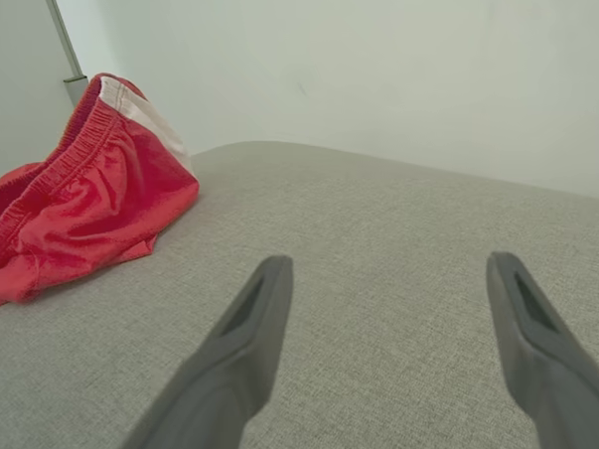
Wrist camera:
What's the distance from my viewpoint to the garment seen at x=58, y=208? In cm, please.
39.4
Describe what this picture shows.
A crumpled red and white piece of fabric with a gathered band lies at the left of a grey textured surface, with two grey gripper fingers in front and a pale wall behind.
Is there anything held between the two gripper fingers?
No, the space between the gripper fingers is empty.
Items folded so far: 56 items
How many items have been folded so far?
So far, 56 items have been folded.
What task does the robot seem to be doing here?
Probably handling or folding clothing.
